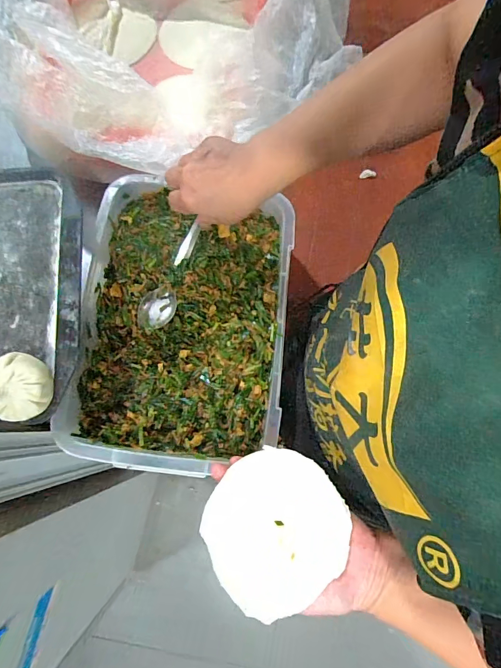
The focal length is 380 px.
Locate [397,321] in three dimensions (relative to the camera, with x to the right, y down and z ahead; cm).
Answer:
(9.3, -0.8, 24.2)

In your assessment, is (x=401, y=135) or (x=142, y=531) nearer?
(x=401, y=135)

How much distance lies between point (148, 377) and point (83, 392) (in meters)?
0.080

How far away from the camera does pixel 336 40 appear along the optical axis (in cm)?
58.9

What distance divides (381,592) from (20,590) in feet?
3.923

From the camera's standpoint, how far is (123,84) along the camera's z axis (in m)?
0.470

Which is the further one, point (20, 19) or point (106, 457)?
point (20, 19)

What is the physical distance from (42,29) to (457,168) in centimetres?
54.5

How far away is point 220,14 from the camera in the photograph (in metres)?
0.590

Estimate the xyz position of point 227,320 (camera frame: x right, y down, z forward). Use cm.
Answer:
(-2.9, -1.7, 48.3)

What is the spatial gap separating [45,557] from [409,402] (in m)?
1.353

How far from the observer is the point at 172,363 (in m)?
0.500

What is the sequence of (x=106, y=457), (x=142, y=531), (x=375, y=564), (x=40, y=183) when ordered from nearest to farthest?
(x=375, y=564) < (x=106, y=457) < (x=40, y=183) < (x=142, y=531)

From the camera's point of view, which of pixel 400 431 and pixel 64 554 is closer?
pixel 400 431

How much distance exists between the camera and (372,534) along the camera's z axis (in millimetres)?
330

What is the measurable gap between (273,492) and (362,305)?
0.200 m

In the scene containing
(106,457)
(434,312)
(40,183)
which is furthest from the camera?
(40,183)

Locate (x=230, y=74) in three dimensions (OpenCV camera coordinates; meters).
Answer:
(-0.026, -0.337, 0.496)

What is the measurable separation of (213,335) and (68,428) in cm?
19.6

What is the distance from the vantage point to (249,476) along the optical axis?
14.45 inches

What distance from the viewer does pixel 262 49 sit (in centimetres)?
52.0

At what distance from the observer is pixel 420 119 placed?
1.056 ft

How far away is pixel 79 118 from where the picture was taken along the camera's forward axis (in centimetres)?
47.8
